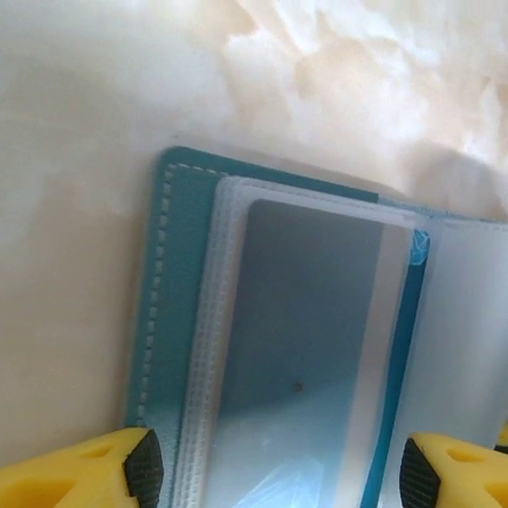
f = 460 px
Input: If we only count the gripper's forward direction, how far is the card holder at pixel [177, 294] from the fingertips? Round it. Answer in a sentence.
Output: In the pointing direction, the distance still to close between the jaws and the card holder at pixel [177, 294] is 1 centimetre.
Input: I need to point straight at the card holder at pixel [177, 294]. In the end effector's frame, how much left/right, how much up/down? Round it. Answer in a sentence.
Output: It's 2 centimetres left and 3 centimetres up in the gripper's frame.
